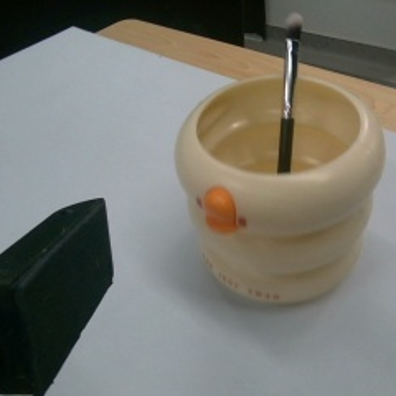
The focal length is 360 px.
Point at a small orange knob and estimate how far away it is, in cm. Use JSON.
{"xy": [220, 208], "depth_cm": 14.9}
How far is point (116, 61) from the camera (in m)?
0.443
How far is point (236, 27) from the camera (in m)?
1.409
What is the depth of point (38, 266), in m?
0.064
